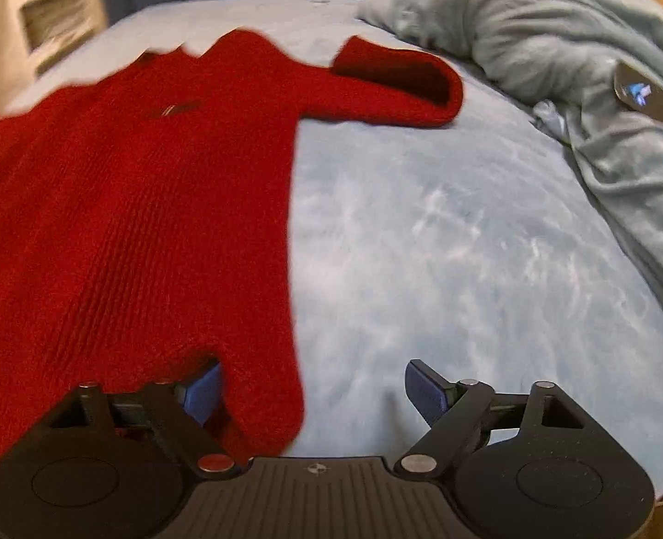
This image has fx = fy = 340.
Q: What is the true 3D distance from the bed at (459, 249) to pixel (380, 401)? Roughly is fine.
A: 14cm
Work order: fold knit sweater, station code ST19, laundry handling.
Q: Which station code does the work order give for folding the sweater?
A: ST19
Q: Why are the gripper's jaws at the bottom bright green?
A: They aren't green; they're mostly black.
Q: How far is the bed at (459, 249) from where the picture was taken? Roughly is fine.
A: 26cm
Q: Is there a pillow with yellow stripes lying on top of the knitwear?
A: No, there isn't.
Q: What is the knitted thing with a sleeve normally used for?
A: Wearing to keep warm.
Q: What depth would a depth sensor at the camera report for pixel (380, 401)? Roughly is fine.
A: 18cm
